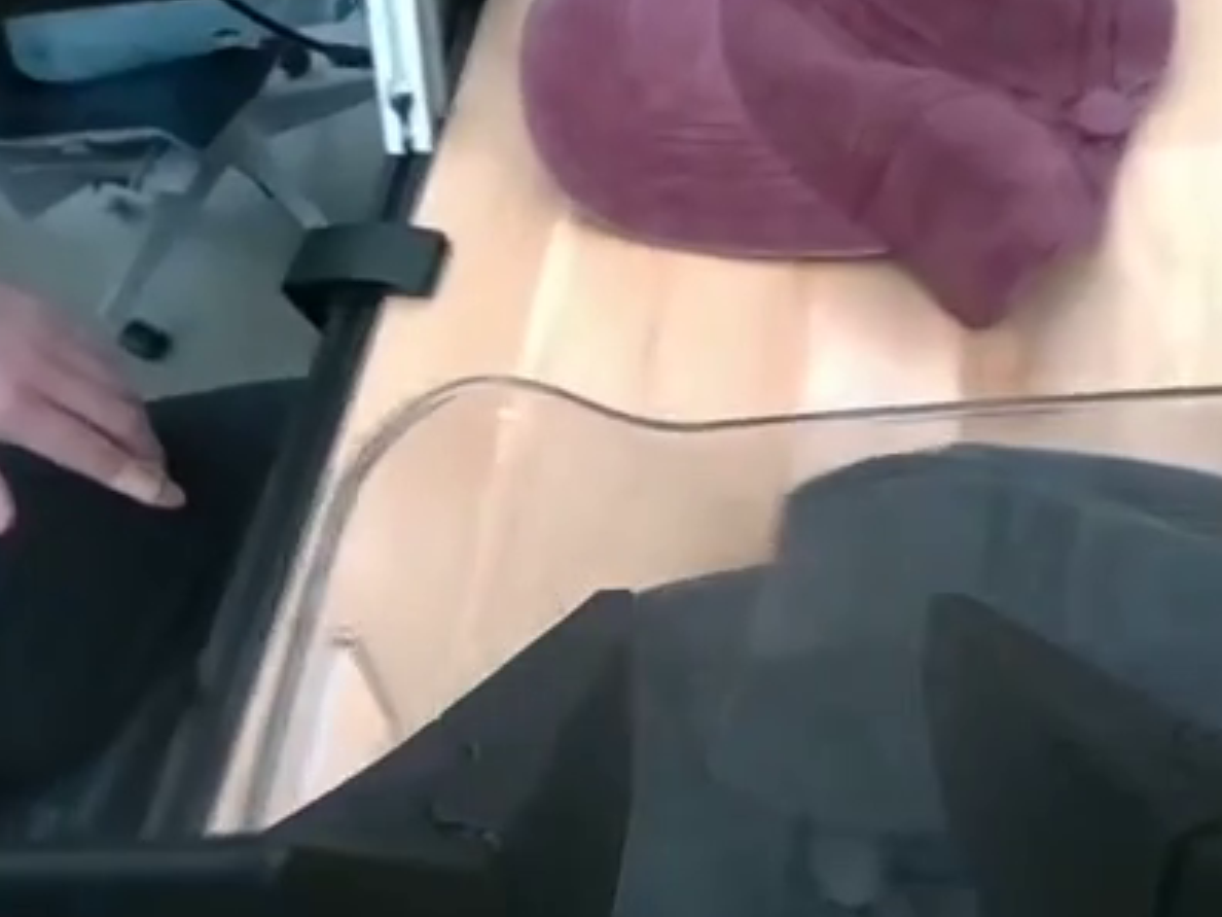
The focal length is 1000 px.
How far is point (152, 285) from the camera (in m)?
1.57
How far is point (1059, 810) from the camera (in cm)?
7.6
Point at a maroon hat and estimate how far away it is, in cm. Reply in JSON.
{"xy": [843, 75], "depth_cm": 28.5}
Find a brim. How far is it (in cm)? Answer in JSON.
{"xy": [658, 159], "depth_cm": 32.2}
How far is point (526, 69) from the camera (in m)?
0.34
